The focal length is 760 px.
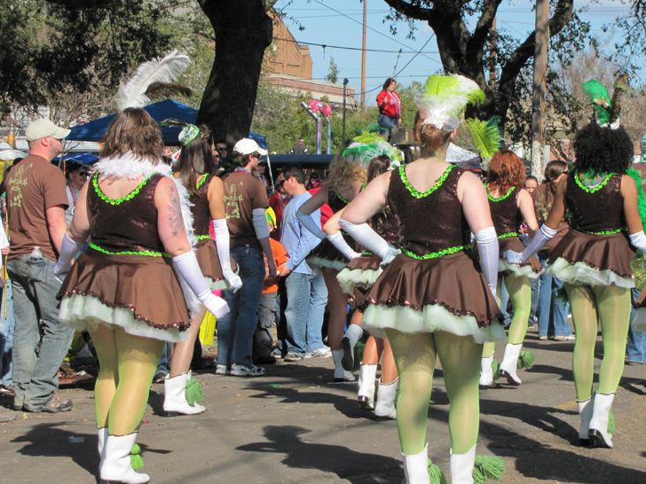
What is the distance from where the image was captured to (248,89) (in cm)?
1152

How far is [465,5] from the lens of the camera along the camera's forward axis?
18.1 meters

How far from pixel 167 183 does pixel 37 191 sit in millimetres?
2278

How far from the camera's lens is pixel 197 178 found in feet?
19.0

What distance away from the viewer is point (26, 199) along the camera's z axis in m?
5.77

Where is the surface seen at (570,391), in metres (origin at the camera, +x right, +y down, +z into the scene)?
(2.18, 1.32, 6.71)

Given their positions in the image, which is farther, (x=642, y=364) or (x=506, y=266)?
(x=642, y=364)

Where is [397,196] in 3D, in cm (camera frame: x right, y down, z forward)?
(37, -22, 372)

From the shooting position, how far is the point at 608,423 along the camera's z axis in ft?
16.0

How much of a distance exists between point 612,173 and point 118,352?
3384 mm

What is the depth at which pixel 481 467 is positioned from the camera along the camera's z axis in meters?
3.88

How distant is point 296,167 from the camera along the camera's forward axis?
912 centimetres

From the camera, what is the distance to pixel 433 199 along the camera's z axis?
3629 mm

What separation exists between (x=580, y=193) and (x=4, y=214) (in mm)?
5593

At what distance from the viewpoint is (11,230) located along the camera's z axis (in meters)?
5.84

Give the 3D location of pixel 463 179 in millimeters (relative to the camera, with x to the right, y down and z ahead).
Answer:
(670, -298, 3626)

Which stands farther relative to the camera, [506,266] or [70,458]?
[506,266]

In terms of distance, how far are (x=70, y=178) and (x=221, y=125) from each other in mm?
4376

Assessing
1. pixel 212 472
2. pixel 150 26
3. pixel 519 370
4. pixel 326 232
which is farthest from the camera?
pixel 150 26

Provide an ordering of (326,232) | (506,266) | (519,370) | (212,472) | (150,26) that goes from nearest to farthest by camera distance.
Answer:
(212,472) < (326,232) < (506,266) < (519,370) < (150,26)

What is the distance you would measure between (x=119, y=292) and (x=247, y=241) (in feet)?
11.5

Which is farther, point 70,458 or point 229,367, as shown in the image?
point 229,367

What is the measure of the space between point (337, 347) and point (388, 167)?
5.92 feet
